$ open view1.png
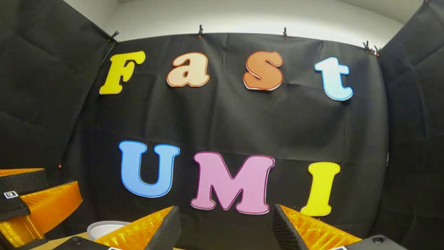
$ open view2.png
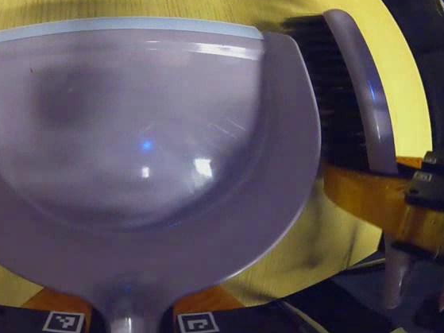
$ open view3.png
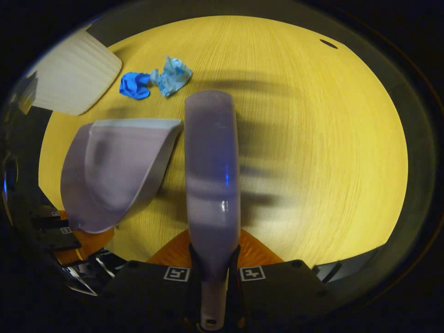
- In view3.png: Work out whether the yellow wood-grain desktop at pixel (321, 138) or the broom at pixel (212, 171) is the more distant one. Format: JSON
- {"value": "yellow wood-grain desktop"}
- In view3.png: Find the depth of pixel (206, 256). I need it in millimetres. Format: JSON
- {"value_mm": 85}
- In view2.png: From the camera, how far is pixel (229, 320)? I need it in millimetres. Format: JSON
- {"value_mm": 79}
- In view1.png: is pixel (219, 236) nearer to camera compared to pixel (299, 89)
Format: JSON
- {"value": true}
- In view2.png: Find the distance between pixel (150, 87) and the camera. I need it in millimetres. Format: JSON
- {"value_mm": 158}
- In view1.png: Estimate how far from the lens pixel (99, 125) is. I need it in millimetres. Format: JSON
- {"value_mm": 1177}
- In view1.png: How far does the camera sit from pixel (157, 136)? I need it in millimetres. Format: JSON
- {"value_mm": 1100}
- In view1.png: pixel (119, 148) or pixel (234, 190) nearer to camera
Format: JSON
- {"value": "pixel (234, 190)"}
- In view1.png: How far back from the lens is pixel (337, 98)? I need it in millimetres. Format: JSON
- {"value_mm": 1029}
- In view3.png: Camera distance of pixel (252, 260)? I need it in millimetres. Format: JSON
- {"value_mm": 77}
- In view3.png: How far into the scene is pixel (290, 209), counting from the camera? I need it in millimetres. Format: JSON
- {"value_mm": 145}
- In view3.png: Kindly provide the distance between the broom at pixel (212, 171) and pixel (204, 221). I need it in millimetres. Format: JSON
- {"value_mm": 37}
